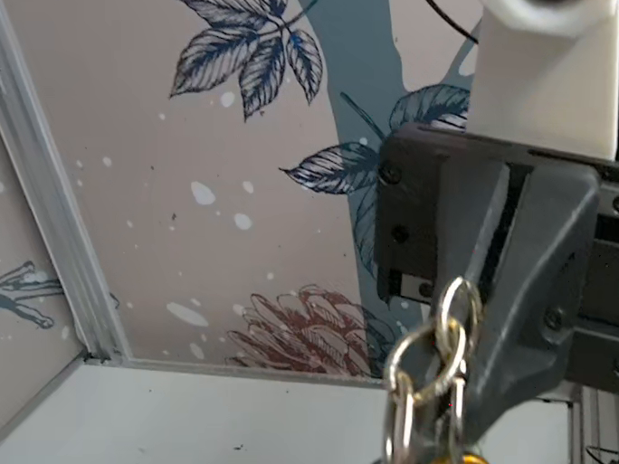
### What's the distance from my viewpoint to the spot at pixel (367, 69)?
It's 0.704 metres away.

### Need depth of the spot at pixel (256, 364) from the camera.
Depth: 0.980 metres.

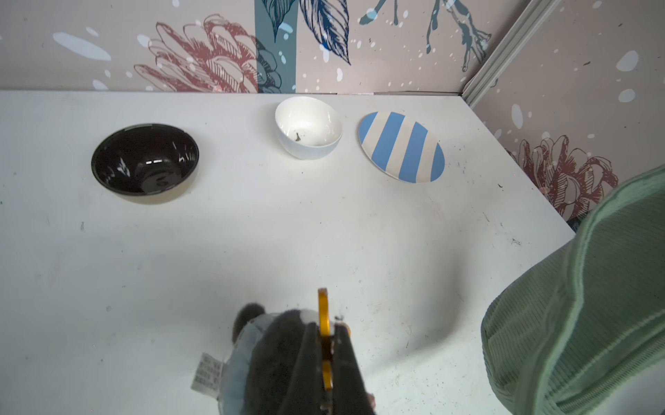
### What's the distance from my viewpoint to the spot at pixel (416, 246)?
It's 0.394 metres away.

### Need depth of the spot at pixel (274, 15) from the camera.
Depth: 0.449 metres.

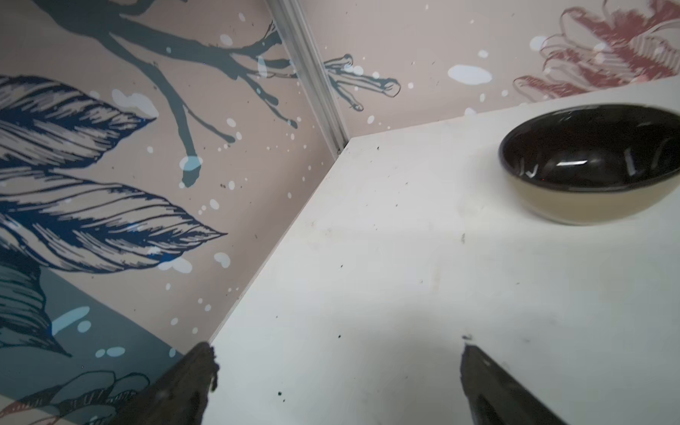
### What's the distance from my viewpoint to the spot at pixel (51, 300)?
It's 0.237 metres away.

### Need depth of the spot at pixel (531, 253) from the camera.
Depth: 0.213 metres.

